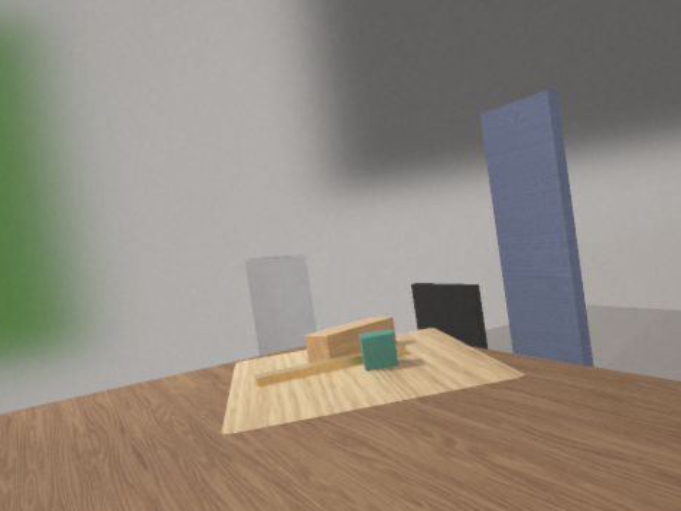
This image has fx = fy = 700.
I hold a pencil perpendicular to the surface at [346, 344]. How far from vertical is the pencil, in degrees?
Approximately 90°

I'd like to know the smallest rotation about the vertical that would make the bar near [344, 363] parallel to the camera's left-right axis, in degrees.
Approximately 16°

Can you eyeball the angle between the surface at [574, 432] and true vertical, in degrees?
Approximately 90°

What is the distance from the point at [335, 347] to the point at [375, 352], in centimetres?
Approximately 9.7 cm

